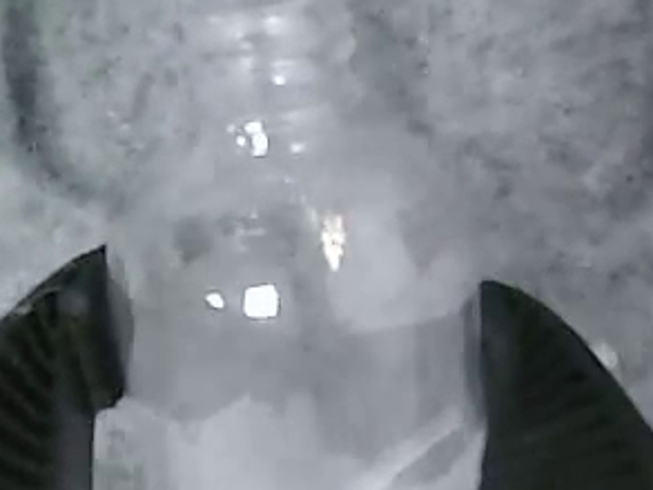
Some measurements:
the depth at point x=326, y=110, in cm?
Looks like 13.1 centimetres.
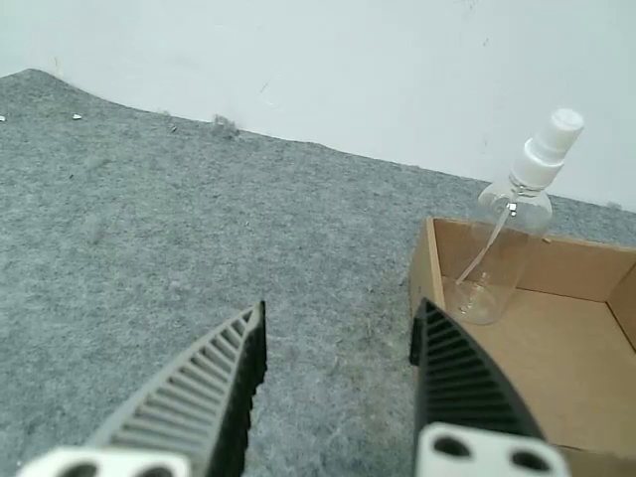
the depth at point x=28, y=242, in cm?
Looks like 29.1 centimetres.
